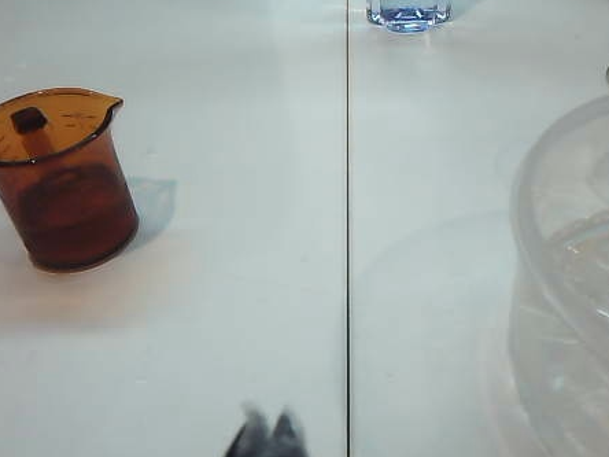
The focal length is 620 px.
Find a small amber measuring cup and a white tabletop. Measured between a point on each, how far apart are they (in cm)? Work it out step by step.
Small amber measuring cup: at (56, 185), depth ~ 25.3 cm
White tabletop: at (228, 308), depth ~ 25.7 cm
Difference in the image plane ~ 8.5 cm
Depth difference = 25.7 - 25.3 = 0.4 cm
Total distance = sqrt(difference in the image plane**2 + depth difference**2) = sqrt(8.5**2 + 0.4**2) = 8.5 cm
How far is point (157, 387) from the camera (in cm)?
22.9
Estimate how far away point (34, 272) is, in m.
0.280
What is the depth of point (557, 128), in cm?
34.1
